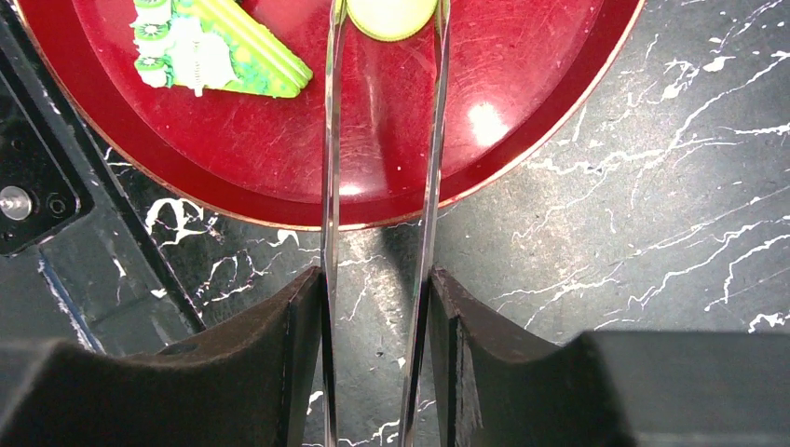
Does the direction the gripper faces take it within 4 cm of the green cake slice? True or false?
=> false
What's the sideways correction so the jaws line up with the red tray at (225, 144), in cm? Use signs: + is left.
=> +8.2
fingertips to the red tray, forward component along the gripper's pointing direction only, in cm?
=> 9.2
